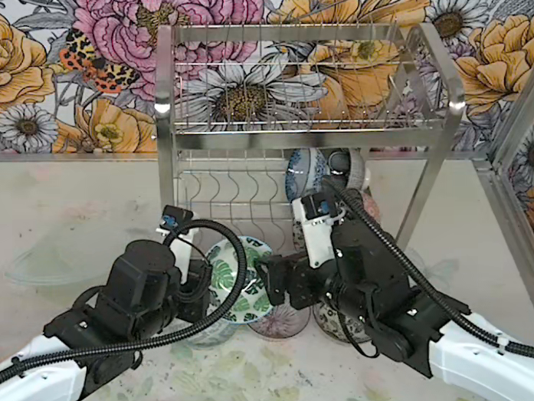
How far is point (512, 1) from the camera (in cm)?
101.4
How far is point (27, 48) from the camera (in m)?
1.06
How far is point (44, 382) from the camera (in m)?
0.53
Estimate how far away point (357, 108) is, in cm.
117.6
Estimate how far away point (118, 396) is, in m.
0.90
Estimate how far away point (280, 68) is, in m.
1.11
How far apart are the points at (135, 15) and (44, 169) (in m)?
0.39
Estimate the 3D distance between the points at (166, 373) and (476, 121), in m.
0.83
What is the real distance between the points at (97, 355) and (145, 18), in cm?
65.4
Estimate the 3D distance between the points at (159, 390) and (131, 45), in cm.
60.4
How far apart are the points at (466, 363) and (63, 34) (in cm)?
83.5
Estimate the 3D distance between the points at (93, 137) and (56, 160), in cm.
9.9
